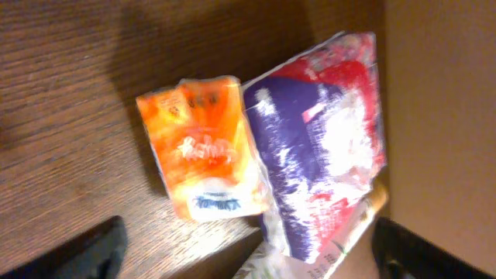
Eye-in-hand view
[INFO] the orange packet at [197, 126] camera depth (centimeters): 13.6
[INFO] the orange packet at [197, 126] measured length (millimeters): 82
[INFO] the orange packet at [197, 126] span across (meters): 0.053
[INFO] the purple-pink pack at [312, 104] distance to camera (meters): 0.148
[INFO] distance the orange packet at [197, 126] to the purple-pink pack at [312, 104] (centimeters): 6.8
